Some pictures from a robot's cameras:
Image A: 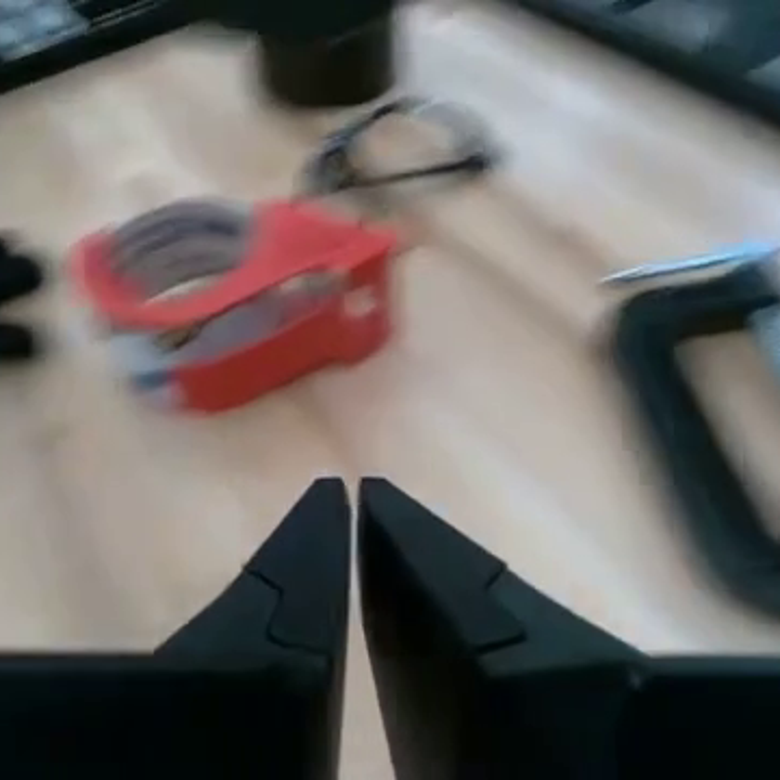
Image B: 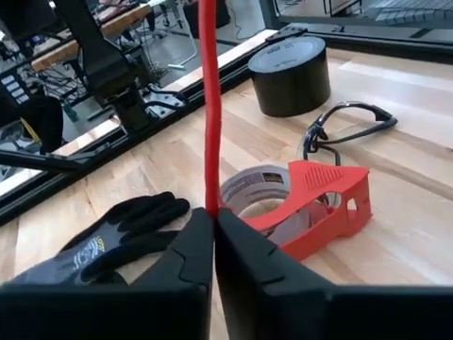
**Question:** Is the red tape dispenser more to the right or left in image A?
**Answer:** left

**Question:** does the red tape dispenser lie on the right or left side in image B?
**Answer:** right

